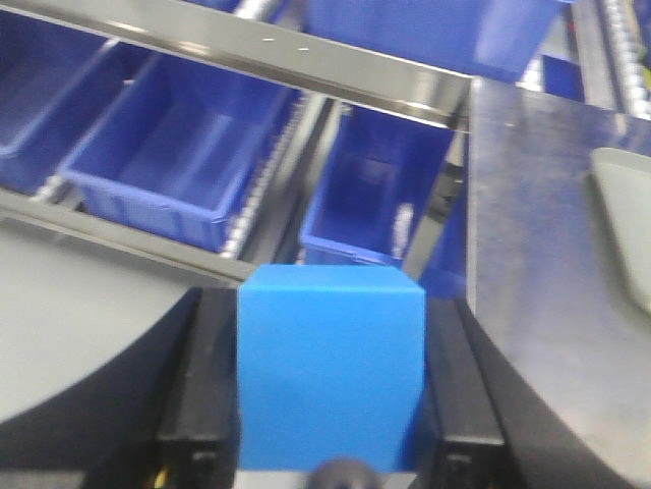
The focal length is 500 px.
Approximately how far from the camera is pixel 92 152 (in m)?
0.997

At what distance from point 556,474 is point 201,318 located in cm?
6.6

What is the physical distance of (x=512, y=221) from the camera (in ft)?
1.601

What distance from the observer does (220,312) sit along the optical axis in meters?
0.102

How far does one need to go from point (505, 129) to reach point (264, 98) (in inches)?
27.61

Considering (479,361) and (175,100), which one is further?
(175,100)

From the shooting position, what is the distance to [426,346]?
0.097 metres

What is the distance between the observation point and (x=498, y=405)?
82mm

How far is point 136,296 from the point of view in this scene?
1.180m

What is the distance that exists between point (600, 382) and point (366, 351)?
361mm

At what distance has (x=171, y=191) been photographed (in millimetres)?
1138

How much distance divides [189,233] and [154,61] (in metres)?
0.406

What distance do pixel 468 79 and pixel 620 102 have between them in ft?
0.703

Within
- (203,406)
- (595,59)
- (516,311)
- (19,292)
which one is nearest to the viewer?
(203,406)

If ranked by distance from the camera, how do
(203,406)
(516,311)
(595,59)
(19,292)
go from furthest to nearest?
(19,292), (595,59), (516,311), (203,406)

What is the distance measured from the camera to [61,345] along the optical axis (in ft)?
3.523

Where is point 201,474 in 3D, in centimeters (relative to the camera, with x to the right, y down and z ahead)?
(-1.7, 3.9, 7.8)

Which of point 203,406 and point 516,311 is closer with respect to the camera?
point 203,406

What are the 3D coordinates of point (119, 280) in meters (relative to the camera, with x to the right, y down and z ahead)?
(-0.454, 0.140, 1.206)

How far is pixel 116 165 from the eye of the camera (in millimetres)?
1094

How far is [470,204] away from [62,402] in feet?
1.527

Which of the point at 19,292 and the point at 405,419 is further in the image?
the point at 19,292

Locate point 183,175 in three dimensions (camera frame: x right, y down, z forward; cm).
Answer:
(-29.2, -10.6, 116.1)
